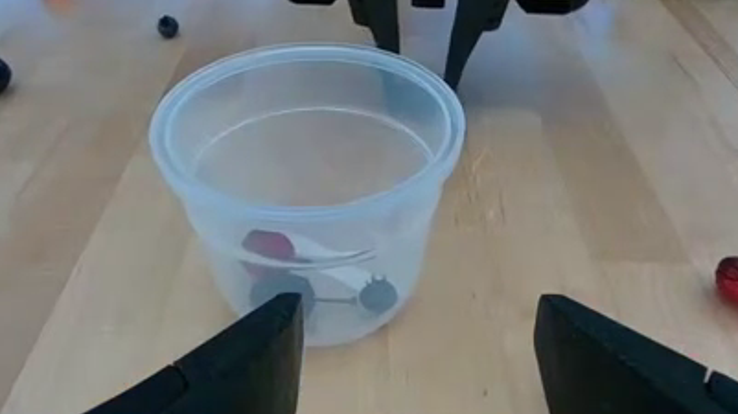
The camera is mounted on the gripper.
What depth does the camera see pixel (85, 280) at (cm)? 25.7 centimeters
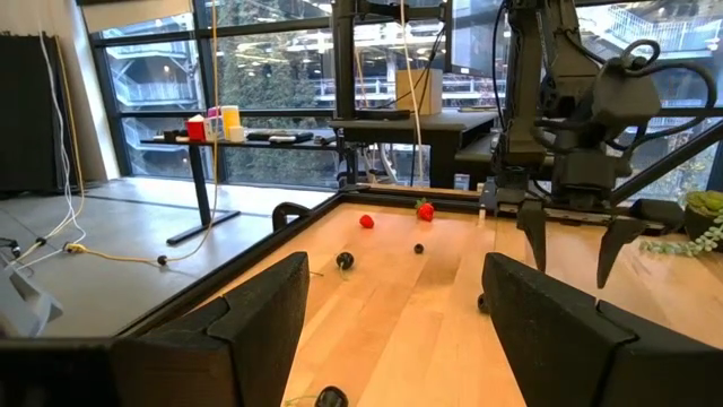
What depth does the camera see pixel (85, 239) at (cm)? 243.7 centimeters
